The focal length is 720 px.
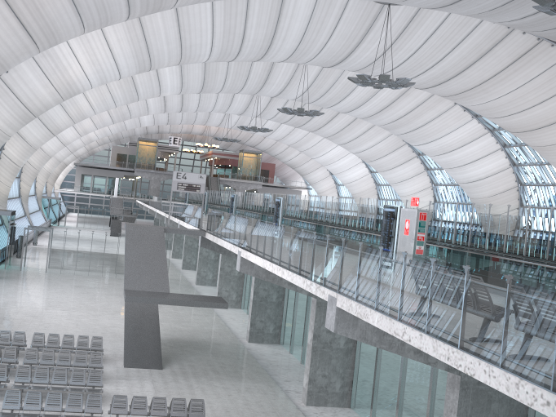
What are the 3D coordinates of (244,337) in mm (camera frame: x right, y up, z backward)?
(-1626, -6284, -35379)

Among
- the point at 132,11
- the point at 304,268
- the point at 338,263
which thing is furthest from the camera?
the point at 132,11

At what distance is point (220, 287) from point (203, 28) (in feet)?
52.5

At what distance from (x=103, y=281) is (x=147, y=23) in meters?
17.8

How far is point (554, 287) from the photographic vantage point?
298 inches

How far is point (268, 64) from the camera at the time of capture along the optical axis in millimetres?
63069

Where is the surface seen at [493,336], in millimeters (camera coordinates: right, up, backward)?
(2501, -1487, -8582)

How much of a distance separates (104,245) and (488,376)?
45.4m

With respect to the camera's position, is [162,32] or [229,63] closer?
[162,32]

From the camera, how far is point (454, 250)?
19.6 metres

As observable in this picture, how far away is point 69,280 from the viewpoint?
48.0m

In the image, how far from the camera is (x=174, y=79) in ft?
209

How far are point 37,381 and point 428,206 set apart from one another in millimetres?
13856

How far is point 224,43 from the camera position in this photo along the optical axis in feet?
153

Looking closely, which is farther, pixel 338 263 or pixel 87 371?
pixel 87 371

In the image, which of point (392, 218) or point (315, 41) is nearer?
point (392, 218)

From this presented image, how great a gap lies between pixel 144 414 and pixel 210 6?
95.1ft

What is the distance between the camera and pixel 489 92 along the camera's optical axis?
52.0 m

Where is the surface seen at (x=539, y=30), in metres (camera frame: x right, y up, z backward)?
(13.34, 9.10, -37.58)

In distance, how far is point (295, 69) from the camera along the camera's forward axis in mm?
63878

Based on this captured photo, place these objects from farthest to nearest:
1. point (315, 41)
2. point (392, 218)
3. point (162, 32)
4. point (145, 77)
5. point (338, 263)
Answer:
1. point (145, 77)
2. point (315, 41)
3. point (162, 32)
4. point (392, 218)
5. point (338, 263)

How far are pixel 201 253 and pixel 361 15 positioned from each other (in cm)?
2063

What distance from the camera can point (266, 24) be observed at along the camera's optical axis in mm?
45042
